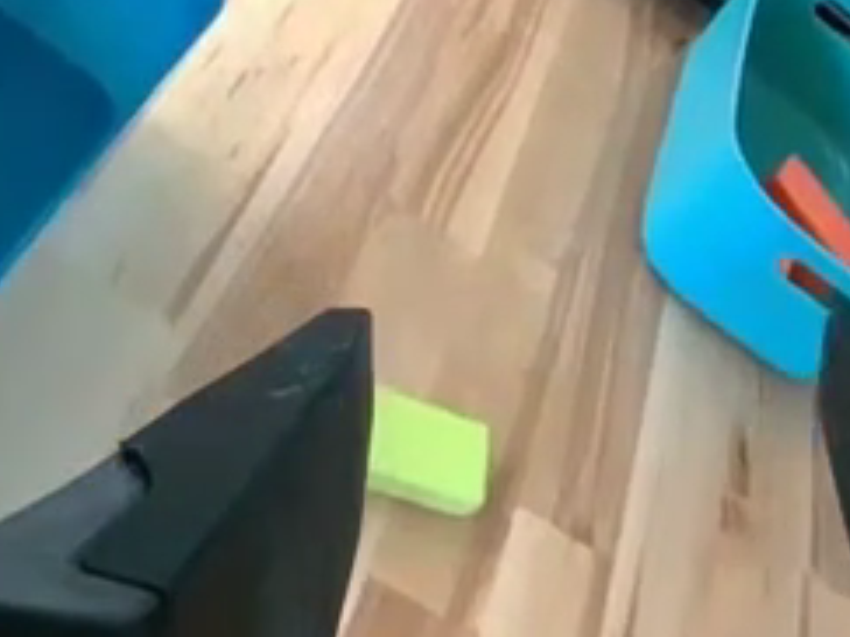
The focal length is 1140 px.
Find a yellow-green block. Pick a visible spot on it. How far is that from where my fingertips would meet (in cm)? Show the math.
Where the fingertips would meet: at (619, 369), depth ≈ 11.0 cm
Yellow-green block: at (425, 442), depth ≈ 36.8 cm
Ahead = object depth − fingertip depth = 36.8 − 11.0 = 25.8 cm
Right of the fingertips ≈ -3.9 cm
Down from the fingertips ≈ 6.9 cm
Straight-line distance = √(ahead² + right² + down²) = √(25.8² + (-3.9)² + 6.9²) = 27.0 cm
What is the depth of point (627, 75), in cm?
56.5
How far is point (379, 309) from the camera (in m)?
0.40
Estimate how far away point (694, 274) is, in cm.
48.0
